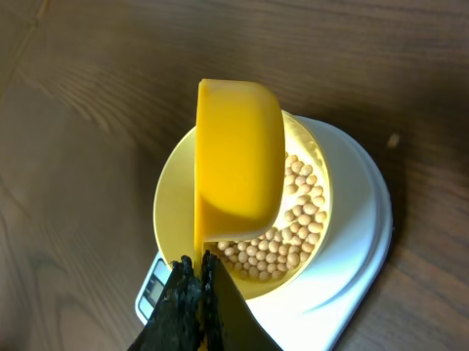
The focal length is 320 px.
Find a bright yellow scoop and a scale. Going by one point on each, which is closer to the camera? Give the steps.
Bright yellow scoop: at (238, 146), depth ≈ 9.8 cm
Scale: at (325, 292), depth ≈ 18.7 cm
Comparison: 9.8 < 18.7
Answer: bright yellow scoop
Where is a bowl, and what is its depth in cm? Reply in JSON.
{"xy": [174, 203], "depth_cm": 23.0}
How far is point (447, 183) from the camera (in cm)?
19.5
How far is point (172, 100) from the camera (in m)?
0.378
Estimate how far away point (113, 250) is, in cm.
36.2
